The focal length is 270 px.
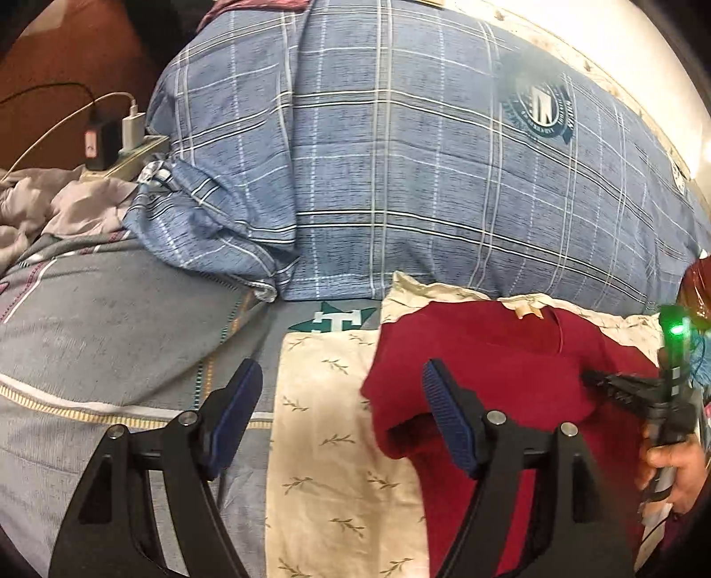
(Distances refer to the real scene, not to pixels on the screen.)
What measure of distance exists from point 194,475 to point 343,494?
160mm

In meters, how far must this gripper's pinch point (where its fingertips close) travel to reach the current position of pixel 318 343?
0.157

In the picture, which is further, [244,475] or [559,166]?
[559,166]

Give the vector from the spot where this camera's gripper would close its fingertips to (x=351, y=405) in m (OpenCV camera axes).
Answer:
(0.008, 0.065, 0.095)

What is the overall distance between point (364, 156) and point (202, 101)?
227mm

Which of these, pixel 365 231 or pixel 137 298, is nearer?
pixel 137 298

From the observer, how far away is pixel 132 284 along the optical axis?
0.187m

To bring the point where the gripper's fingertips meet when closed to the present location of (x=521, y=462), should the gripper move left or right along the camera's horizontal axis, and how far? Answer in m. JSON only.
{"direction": "right", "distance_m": 0.048}

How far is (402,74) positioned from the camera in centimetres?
25.3

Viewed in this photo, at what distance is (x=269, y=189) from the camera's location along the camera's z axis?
287 millimetres

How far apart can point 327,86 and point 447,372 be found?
13.14 inches

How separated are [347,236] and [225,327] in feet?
0.570

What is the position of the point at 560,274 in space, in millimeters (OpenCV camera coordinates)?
(341, -26, 328)

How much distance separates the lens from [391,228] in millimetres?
313

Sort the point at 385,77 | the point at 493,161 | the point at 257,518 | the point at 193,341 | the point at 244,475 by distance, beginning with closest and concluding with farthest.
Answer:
the point at 257,518 < the point at 244,475 < the point at 193,341 < the point at 385,77 < the point at 493,161

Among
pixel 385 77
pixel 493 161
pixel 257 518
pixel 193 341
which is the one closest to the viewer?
pixel 257 518

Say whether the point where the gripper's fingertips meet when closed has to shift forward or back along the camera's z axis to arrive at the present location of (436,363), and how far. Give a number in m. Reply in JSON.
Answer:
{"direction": "back", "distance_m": 0.025}

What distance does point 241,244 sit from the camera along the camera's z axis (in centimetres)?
28.5

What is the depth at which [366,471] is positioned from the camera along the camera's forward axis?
17.9cm

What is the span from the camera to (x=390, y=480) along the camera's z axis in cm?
17.3

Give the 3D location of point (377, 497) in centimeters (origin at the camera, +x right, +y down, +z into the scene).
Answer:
(2.6, 15.5, 16.3)

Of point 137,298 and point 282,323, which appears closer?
point 137,298

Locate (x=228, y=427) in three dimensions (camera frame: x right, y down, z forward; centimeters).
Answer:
(-3.6, 4.3, 7.4)

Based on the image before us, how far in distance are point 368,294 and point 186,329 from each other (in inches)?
8.92

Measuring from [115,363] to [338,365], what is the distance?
0.199 meters

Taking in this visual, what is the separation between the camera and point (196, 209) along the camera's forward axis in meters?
0.255

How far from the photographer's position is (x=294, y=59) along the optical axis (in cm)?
23.4
